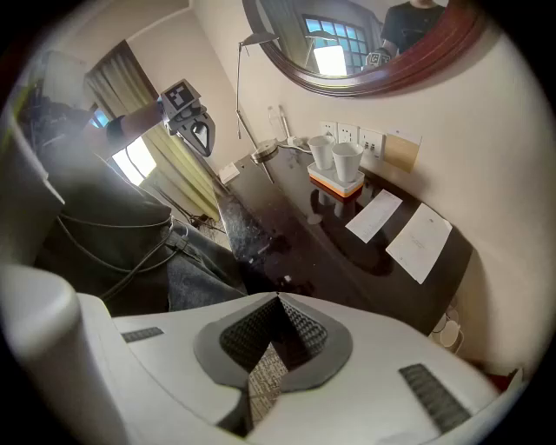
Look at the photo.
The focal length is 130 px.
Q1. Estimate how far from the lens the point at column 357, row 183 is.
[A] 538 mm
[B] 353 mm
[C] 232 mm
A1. [B]

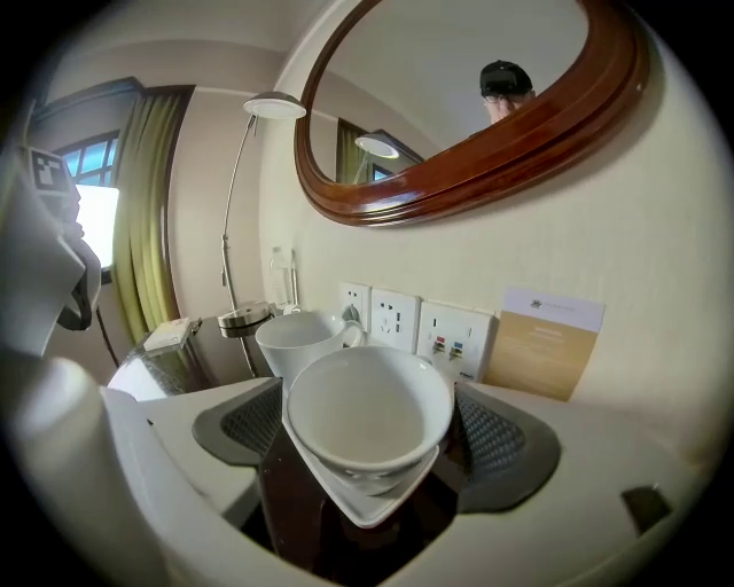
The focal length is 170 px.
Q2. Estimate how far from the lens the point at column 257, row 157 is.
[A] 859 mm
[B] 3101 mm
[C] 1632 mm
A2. [A]

